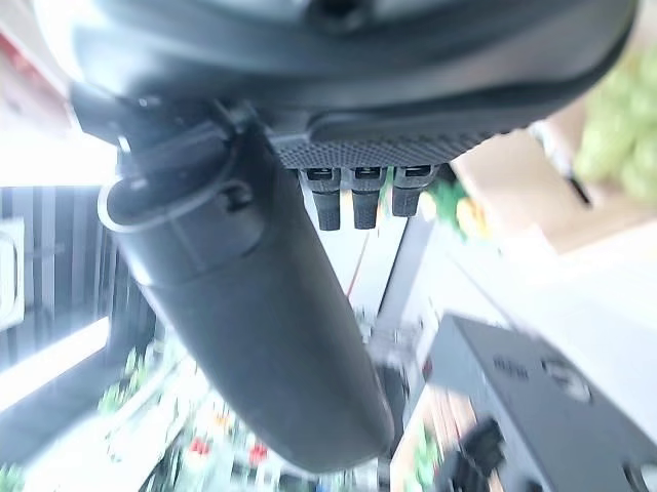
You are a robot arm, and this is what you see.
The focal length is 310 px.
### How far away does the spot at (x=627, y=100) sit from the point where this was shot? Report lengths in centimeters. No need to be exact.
I'd say 19 cm.

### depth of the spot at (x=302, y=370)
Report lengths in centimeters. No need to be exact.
The spot at (x=302, y=370) sits about 8 cm away.

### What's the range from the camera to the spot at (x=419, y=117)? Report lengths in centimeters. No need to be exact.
Somewhere near 6 cm.

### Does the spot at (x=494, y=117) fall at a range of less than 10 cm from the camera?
Yep.

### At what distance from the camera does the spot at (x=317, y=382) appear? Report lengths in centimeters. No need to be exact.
Somewhere near 8 cm.

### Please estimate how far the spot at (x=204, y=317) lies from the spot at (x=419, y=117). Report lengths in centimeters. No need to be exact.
Straight line: 6 cm.

